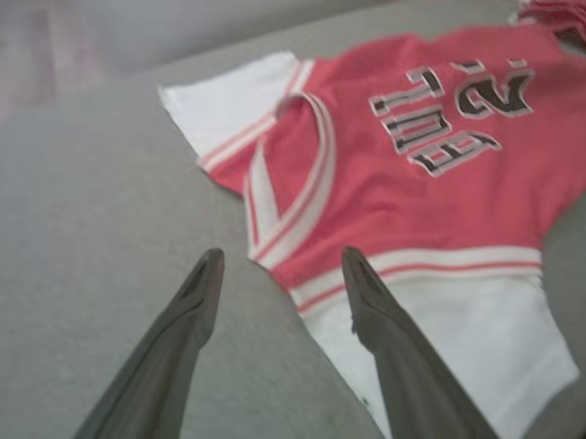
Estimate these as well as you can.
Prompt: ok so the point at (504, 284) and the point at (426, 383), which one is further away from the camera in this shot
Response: Between the point at (504, 284) and the point at (426, 383), the object deeper in the scene is the point at (504, 284).

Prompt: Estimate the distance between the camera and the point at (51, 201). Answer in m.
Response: The point at (51, 201) is at a depth of 0.209 m.

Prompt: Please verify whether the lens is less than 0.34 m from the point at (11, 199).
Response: Yes

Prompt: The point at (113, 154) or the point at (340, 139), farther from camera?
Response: Comparing the point at (340, 139) and the point at (113, 154), the more distant object is the point at (113, 154).

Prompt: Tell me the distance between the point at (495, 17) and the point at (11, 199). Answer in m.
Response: Between the point at (495, 17) and the point at (11, 199), the distance is 0.591 m.

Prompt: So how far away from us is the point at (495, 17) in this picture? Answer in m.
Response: From the viewpoint of this photo, the point at (495, 17) is 0.412 m away.

